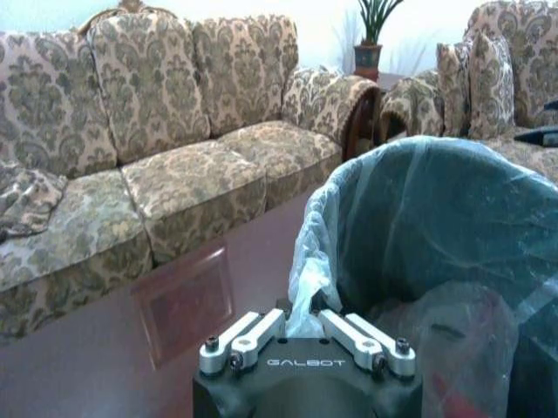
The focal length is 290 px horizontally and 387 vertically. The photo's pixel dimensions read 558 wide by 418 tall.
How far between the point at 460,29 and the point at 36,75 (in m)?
3.399

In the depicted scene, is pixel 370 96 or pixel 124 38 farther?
pixel 370 96

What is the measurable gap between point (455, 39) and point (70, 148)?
3234mm

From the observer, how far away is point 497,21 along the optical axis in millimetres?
1767

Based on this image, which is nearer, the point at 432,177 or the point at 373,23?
the point at 432,177

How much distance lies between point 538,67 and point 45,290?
2543 millimetres

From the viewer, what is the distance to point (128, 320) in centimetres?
68.9

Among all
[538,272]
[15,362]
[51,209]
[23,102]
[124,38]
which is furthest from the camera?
[124,38]

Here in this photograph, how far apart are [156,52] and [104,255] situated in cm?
95.9

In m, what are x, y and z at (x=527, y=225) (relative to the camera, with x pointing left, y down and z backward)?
(-0.208, 0.010, -0.237)

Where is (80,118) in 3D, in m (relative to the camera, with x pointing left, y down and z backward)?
(1.020, -0.349, -1.437)

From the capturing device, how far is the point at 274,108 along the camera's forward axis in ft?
6.670

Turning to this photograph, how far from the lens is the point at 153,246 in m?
1.167

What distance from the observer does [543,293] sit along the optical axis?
0.758 feet

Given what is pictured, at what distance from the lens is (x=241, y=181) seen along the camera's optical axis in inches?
52.53

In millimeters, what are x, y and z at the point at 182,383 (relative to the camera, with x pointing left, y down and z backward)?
(196, 258, -561)

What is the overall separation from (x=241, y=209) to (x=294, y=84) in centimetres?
99.0

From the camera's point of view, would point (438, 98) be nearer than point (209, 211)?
No

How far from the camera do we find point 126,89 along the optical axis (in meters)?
1.534

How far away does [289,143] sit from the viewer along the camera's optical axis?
1639mm

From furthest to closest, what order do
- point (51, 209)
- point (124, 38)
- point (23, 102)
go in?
point (124, 38) → point (23, 102) → point (51, 209)

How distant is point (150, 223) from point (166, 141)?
63.5 cm

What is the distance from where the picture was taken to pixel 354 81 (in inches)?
67.33
